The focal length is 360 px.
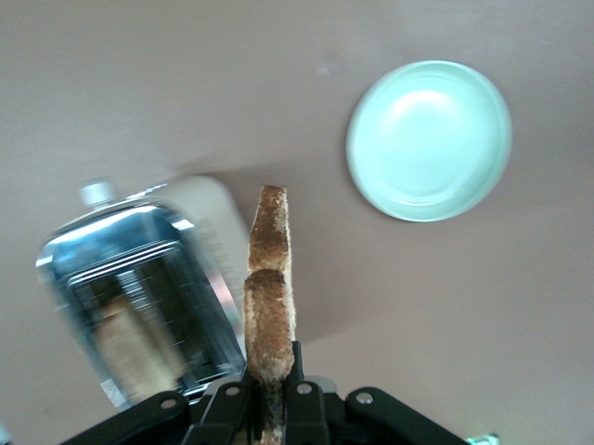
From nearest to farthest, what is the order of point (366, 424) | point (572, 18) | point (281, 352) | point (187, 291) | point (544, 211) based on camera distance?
point (366, 424) < point (281, 352) < point (187, 291) < point (572, 18) < point (544, 211)

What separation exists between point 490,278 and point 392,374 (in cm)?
21.2

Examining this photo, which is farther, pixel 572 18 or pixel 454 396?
pixel 454 396

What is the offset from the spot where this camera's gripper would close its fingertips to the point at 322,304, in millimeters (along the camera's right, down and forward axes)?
(44, 54, 372)

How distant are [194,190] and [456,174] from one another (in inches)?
13.24

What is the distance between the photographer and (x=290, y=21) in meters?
0.43

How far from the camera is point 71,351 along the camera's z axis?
1.806ft

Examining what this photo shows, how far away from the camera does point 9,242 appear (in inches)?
19.77

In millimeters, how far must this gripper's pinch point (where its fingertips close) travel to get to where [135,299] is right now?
221

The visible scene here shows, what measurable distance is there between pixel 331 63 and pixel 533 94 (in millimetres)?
264

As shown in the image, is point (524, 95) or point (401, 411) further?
point (524, 95)

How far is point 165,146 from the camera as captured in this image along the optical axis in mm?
472

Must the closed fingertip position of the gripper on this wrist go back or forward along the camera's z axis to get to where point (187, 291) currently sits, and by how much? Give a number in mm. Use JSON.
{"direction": "forward", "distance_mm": 170}

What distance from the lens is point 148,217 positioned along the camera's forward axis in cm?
31.0

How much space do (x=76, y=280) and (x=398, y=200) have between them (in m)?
0.38

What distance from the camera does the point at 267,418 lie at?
12.3 cm

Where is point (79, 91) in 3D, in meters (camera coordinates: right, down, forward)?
(-0.280, -0.172, 0.452)

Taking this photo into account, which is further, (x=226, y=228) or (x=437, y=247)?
(x=437, y=247)

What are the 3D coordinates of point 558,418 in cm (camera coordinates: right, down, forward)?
(43.1, 32.1, 59.6)

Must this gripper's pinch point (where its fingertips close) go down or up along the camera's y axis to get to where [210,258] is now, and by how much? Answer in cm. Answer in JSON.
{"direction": "up", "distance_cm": 3.3}

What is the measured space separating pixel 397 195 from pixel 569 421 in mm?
500

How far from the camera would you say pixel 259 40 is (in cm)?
44.0

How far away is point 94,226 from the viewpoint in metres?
0.31

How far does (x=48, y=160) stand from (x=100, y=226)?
24.4 centimetres

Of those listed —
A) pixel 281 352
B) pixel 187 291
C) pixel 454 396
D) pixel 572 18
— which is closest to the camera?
pixel 281 352

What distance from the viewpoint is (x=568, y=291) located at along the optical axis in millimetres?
535

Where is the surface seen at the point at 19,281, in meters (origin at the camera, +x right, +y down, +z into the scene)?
(-0.409, 0.080, 0.518)
